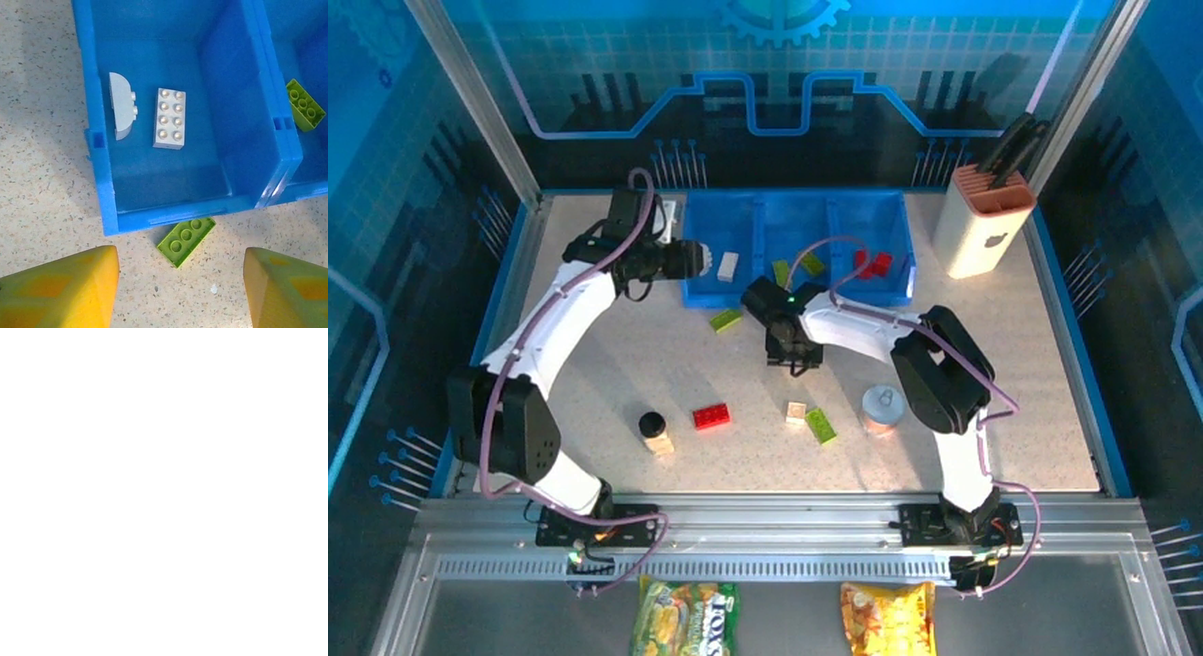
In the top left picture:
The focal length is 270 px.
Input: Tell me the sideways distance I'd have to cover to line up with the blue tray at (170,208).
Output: Left 10 millimeters.
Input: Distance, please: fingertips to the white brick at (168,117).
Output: 215 millimeters.
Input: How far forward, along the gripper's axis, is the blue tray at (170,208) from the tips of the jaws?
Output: 129 millimeters.
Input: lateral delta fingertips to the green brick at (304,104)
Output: Right 159 millimeters.
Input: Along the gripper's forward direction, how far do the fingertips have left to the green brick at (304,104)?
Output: 276 millimeters.
